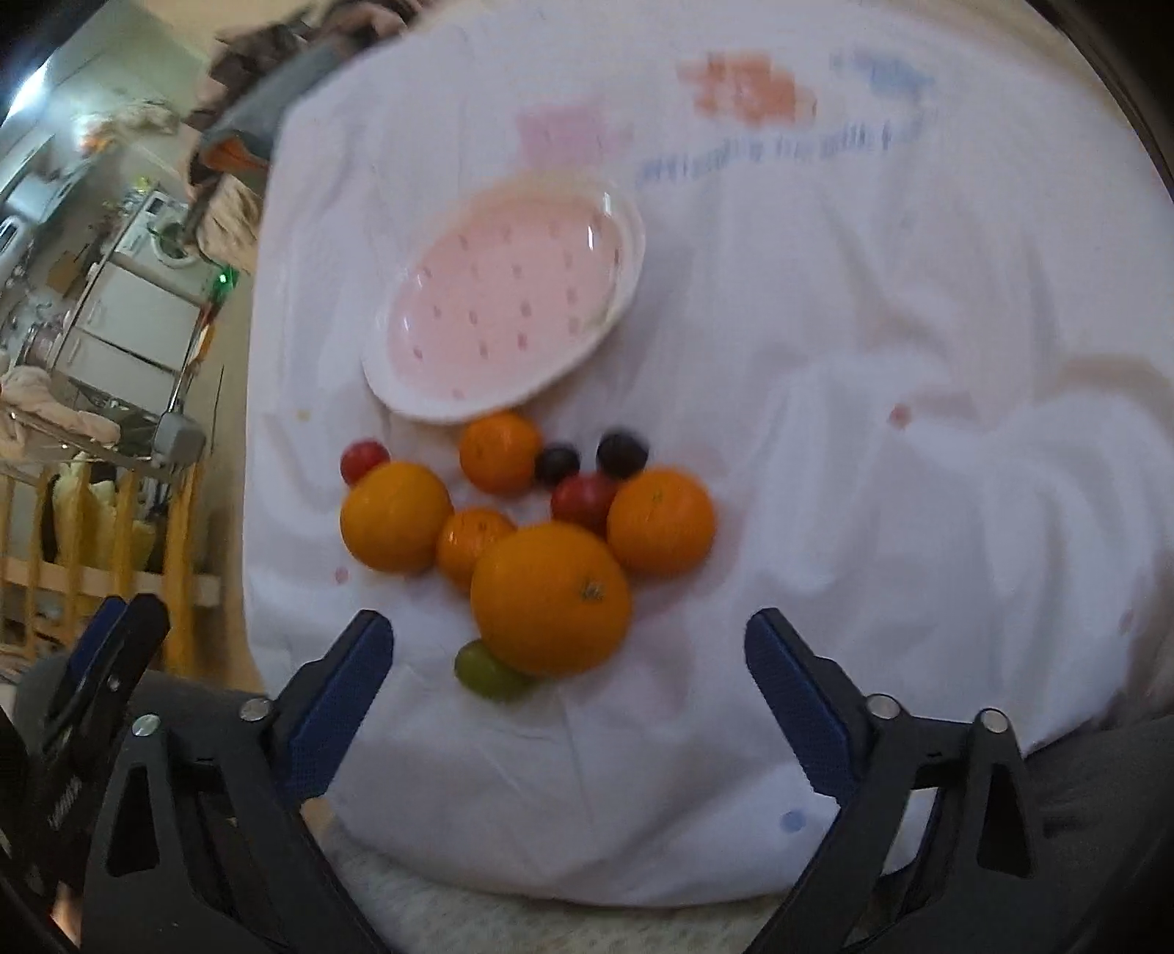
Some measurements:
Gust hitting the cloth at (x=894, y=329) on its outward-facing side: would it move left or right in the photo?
Left.

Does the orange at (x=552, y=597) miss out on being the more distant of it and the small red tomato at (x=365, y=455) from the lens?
Yes.

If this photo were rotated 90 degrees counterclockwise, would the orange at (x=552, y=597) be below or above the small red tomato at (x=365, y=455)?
Above.

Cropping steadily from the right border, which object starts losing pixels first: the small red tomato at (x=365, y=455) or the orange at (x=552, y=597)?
The orange.

